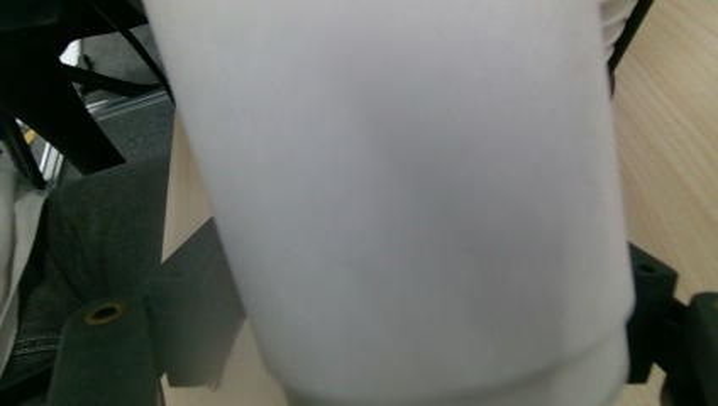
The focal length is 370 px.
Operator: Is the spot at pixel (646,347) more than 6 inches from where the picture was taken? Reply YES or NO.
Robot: NO
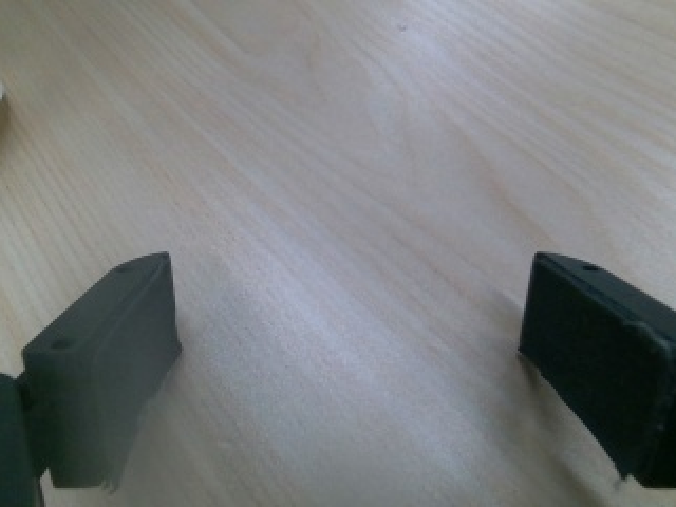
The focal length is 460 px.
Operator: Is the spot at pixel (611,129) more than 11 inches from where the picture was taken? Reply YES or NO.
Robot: NO
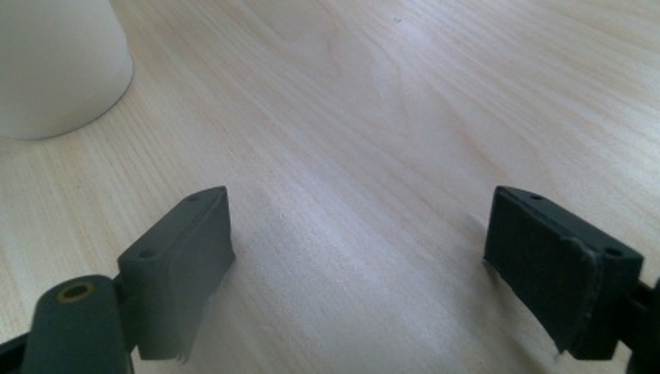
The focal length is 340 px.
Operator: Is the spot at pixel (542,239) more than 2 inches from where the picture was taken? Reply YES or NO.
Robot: YES
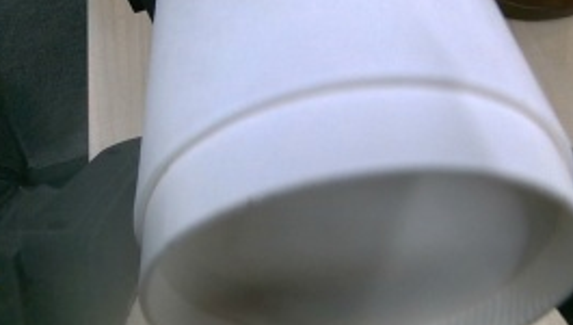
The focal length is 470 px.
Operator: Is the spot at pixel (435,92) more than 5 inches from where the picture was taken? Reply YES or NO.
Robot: NO
